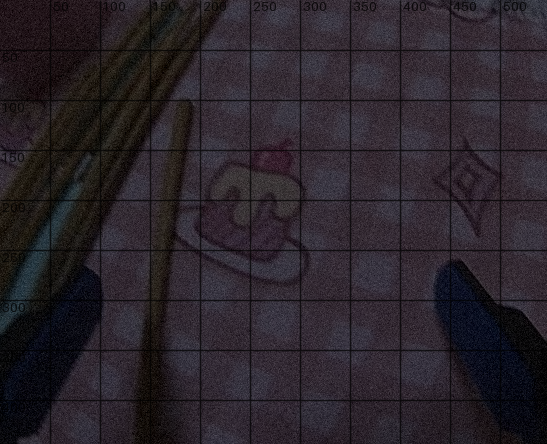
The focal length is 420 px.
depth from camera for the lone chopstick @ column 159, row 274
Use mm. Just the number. 146
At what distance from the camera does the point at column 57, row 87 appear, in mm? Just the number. 195
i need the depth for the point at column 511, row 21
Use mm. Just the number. 147
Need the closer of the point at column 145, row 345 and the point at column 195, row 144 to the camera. point at column 145, row 345
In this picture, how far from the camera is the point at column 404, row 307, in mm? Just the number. 127
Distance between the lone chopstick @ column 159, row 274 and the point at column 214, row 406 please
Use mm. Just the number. 51
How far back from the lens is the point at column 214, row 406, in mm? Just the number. 130
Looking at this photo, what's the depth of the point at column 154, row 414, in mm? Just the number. 132
